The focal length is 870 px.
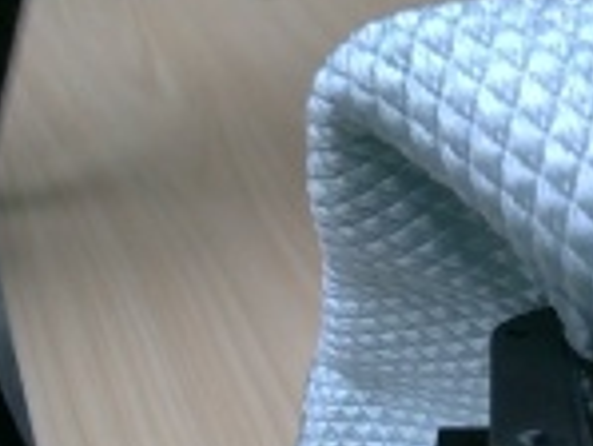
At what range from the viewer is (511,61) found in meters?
0.083

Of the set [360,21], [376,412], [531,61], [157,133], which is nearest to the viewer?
[531,61]

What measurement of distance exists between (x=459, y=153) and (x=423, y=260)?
21 millimetres

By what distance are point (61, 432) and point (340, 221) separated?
0.519ft

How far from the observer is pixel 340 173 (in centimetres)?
9.6

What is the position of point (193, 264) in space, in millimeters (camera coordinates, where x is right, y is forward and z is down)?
(-30, 275, 13)

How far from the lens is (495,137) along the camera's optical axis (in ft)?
0.263

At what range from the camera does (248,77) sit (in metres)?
0.357

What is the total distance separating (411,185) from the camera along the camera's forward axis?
95 millimetres

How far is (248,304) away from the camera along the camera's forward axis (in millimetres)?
254

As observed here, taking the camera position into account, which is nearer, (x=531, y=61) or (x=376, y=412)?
(x=531, y=61)

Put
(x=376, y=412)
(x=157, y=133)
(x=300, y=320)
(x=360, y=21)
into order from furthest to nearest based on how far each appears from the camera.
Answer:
(x=360, y=21) > (x=157, y=133) > (x=300, y=320) > (x=376, y=412)

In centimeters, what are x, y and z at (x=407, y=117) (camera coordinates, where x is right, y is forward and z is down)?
(1.1, 8.5, -1.0)

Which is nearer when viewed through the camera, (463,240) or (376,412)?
(463,240)

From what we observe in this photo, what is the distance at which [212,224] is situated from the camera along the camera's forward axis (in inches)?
11.33

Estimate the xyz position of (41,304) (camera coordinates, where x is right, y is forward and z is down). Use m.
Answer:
(-0.073, 0.278, 0.025)

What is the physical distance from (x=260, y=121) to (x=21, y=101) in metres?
0.110

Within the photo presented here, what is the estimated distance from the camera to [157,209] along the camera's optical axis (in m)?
0.302

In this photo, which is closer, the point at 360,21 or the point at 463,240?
the point at 463,240

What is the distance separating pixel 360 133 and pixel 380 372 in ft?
0.126

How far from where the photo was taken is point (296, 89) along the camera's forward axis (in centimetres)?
34.2

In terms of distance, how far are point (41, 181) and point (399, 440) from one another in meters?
0.242

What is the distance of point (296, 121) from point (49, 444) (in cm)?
14.4
